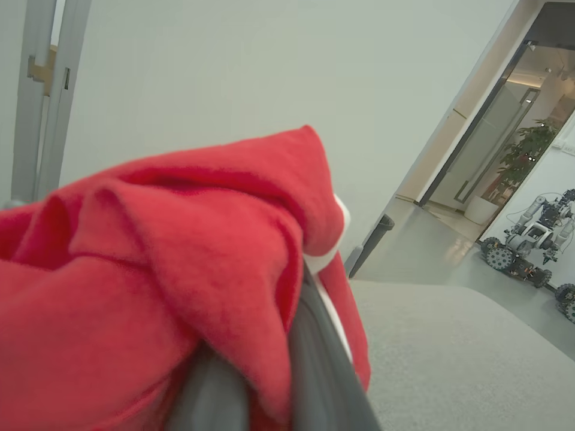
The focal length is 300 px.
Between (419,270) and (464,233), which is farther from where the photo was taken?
(464,233)

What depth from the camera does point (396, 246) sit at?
244.5 cm

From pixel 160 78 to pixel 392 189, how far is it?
802 mm

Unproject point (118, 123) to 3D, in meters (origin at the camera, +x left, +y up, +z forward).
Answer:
(0.320, 0.176, 0.522)

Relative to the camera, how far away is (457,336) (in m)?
0.518

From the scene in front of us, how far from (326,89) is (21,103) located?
61.2 cm

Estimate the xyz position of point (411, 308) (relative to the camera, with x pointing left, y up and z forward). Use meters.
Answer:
(-0.218, -0.165, 0.539)

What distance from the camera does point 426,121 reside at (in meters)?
0.944

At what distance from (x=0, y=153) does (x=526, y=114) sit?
512.5cm

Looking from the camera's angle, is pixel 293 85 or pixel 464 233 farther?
pixel 464 233

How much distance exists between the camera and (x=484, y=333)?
0.582m

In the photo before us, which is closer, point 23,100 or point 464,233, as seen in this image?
point 23,100

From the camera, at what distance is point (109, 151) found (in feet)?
1.767

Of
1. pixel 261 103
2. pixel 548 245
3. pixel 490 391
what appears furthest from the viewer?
pixel 548 245

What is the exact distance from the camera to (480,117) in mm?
3807

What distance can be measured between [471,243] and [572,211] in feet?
3.115

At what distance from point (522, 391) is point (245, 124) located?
68.0cm

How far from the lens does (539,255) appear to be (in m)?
2.853

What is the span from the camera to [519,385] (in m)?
0.473

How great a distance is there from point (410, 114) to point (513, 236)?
9.017 feet

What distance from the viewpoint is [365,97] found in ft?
2.542

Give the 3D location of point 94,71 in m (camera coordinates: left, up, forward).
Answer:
(0.330, 0.248, 0.465)

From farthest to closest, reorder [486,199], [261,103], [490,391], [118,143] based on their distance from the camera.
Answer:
1. [486,199]
2. [261,103]
3. [118,143]
4. [490,391]
